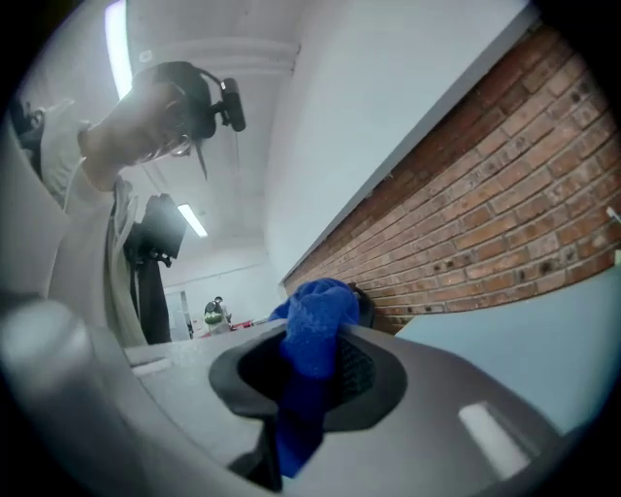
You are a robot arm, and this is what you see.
**Estimate, in the real 3D scene, the distance from the spot at pixel column 410, row 323 to the cloth at pixel column 312, row 331. Measure in meters. (Use 'none' if it's out of view.)**
0.737 m

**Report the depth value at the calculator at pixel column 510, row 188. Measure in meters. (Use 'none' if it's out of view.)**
none

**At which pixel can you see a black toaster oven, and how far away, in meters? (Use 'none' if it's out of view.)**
none

